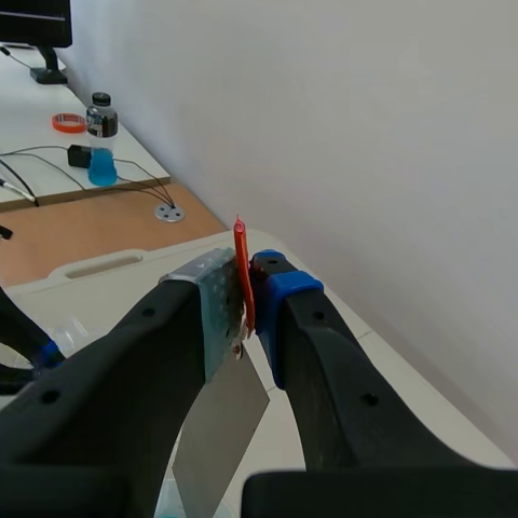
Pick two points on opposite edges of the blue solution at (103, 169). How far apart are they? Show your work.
Physical size ≈ 9.4 cm
Opposite edges: (103, 148), (103, 186)
Apparent size = 186 - 148 = 38 px
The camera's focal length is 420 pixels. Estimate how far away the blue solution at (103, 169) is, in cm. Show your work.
Depth = focal length * physical size / apparent size = 420 * 9.4 / 38 = 103.9 cm
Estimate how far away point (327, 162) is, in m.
0.77
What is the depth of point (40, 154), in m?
1.09
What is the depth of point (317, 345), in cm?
8.0
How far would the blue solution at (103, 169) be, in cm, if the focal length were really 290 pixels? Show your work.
Depth = focal length * physical size / apparent size = 290 * 9.4 / 38 = 71.7 cm
